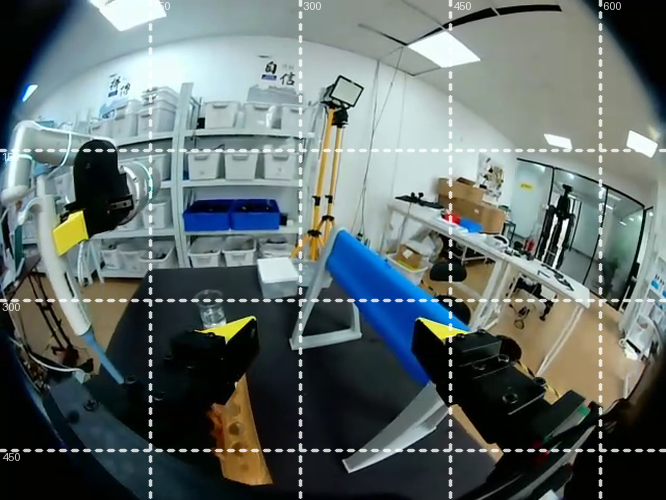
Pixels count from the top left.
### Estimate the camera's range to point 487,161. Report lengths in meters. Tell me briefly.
The camera sees point 487,161 at a depth of 3.35 meters.

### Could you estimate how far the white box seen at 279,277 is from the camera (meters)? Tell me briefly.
The white box seen at 279,277 is at a depth of 0.59 meters.

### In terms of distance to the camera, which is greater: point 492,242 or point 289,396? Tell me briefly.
Of point 492,242 and point 289,396, the one with the larger depth is point 492,242.

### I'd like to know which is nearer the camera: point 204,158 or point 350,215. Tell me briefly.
From the camera's viewpoint, the closer of point 204,158 and point 350,215 is point 204,158.

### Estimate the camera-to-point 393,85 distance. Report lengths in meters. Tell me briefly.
Point 393,85 has a depth from the camera of 2.28 meters.

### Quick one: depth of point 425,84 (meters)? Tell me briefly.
Point 425,84 is at a depth of 2.40 meters.

